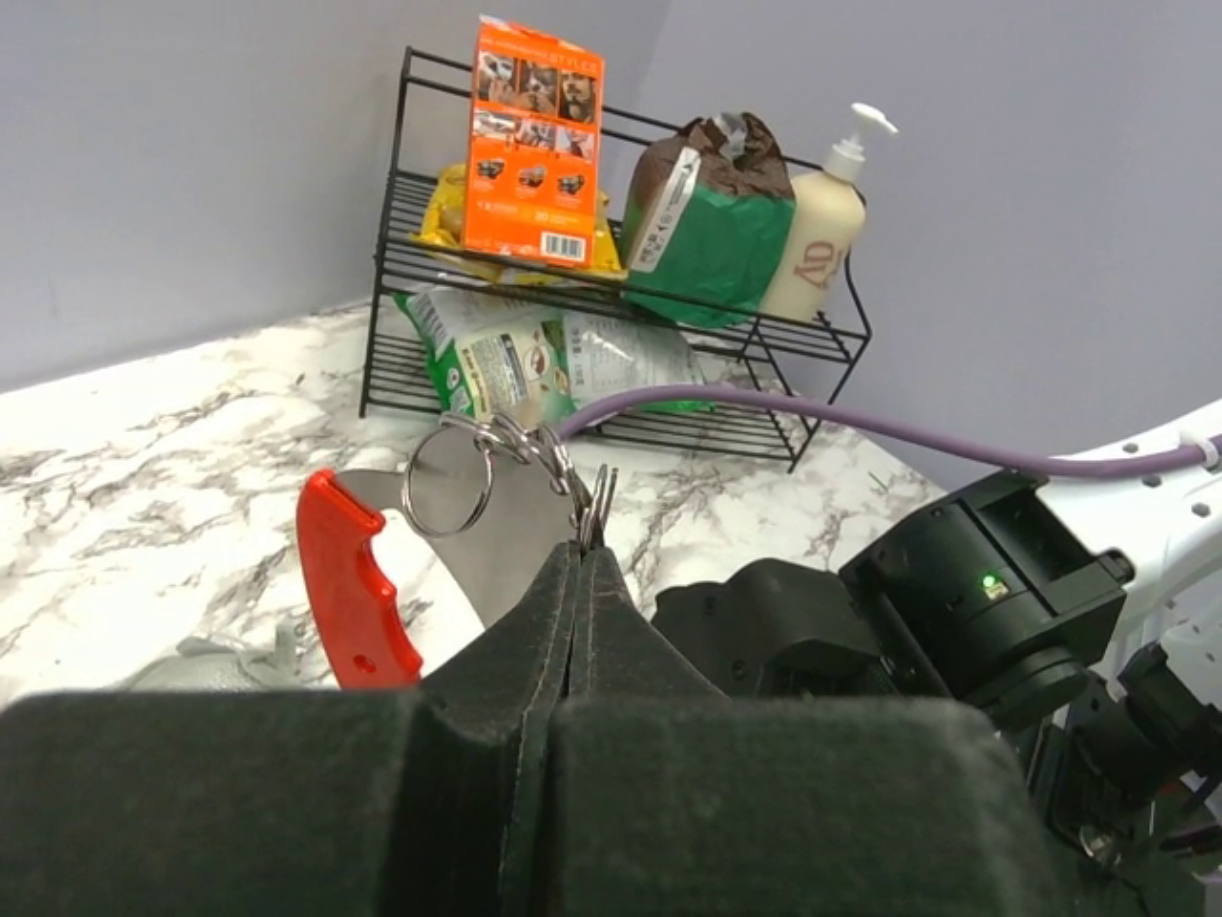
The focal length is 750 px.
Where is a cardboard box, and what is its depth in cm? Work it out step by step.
Position in the image: (537, 85)
Opposite edges: (470, 138), (598, 147)
Span in the image = sqrt((598 - 470)**2 + (147 - 138)**2) = 128 px
Physical span ~ 10.0 cm
Depth = focal length * physical span / span in the image = 750 * 10.0 / 128 = 58.6 cm
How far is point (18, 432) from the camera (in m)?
0.519
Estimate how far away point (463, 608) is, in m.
0.527
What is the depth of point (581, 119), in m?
0.586
